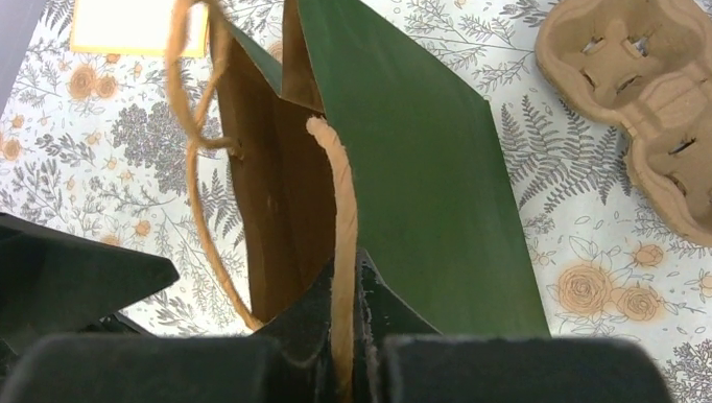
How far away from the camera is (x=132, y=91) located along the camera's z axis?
539 mm

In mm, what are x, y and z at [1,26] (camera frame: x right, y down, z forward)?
(-473, -234, 592)

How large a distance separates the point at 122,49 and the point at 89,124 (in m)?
0.102

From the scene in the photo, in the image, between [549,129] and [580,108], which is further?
[549,129]

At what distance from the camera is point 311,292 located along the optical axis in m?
0.102

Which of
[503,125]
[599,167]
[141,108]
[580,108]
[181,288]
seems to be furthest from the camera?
[141,108]

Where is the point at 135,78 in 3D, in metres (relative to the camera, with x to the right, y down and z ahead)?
(-0.267, -0.148, 0.540)

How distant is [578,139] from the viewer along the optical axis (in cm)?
38.6

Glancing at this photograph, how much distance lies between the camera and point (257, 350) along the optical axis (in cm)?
3.3

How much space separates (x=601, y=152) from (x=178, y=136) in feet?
1.419

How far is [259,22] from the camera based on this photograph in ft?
1.617

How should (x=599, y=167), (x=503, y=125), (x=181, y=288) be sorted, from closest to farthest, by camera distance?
1. (x=599, y=167)
2. (x=503, y=125)
3. (x=181, y=288)

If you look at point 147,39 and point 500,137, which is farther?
point 147,39

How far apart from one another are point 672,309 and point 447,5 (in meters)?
0.326

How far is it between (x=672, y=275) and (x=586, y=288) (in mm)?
64

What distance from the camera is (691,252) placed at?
0.353m

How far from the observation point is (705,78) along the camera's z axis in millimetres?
321

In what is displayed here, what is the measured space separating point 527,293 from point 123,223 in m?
0.445

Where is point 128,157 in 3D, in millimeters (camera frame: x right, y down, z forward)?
(-270, -53, 532)

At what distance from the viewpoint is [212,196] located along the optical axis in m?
0.491

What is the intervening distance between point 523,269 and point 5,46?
27.94 inches

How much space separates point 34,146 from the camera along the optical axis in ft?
1.908

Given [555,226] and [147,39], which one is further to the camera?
[147,39]
